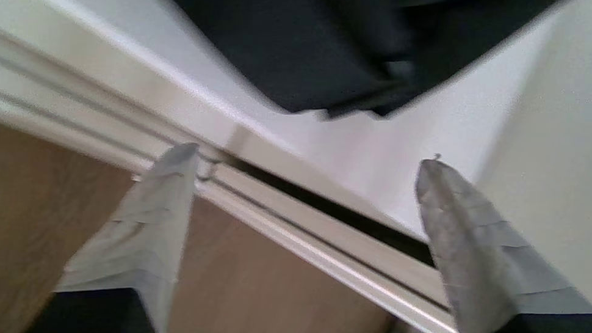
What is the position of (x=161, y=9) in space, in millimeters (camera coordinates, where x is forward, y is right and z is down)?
(157, -54, -62)

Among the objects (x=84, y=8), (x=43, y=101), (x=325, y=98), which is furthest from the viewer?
(x=43, y=101)

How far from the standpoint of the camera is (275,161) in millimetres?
744

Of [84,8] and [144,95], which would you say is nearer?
[84,8]

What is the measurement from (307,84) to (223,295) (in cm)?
95.1

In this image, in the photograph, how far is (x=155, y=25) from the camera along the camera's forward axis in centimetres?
15.7

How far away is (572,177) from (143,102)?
1.996ft

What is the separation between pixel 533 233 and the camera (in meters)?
0.479

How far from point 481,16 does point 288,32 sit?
0.527 ft

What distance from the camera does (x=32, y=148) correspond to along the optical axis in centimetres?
59.5

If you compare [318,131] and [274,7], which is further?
[318,131]

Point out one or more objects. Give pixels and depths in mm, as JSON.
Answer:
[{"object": "bag", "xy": [345, 30], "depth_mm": 168}]

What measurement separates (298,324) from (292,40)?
1.357m

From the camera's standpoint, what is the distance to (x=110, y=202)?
2.370ft

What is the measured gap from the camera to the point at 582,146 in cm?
48.6

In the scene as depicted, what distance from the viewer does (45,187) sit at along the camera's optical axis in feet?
2.046

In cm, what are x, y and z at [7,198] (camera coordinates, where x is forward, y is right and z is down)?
(58.4, -44.9, 5.0)

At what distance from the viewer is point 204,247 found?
937 mm
